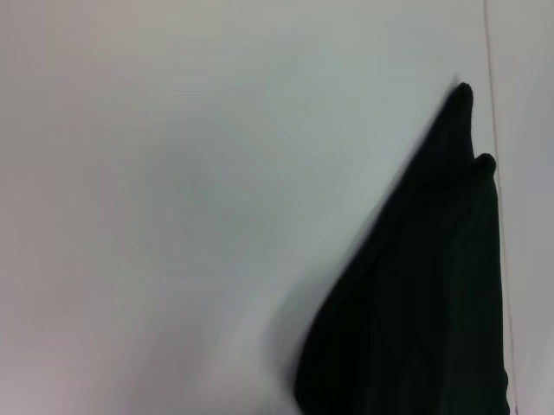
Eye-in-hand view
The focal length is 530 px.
> Check the photo: how much farther is the spot at <395, 152> than the spot at <251, 315> in centimetres?
Approx. 7.1 centimetres.
> If you measured straight from the spot at <488, 67> to the spot at <473, 73> with a ruler, what would you get in centimetres?
Approx. 3.2 centimetres.
> Estimate the camera's range to the spot at <273, 134>. Measure in centimetres.
Approx. 16.5 centimetres.
> What depth would a depth sensor at the camera report for the spot at <473, 73> in centimetres?
Approx. 32.1 centimetres.
> Out of the spot at <444, 126> and the spot at <488, 67>, which is closer in?
The spot at <444, 126>.
> Does the spot at <530, 72> fall at a range of less than 20 centimetres from the camera?
No.
> What is the Euclidean distance between the spot at <251, 315> and the spot at <444, 126> in centimetres?
Approx. 16.6 centimetres.
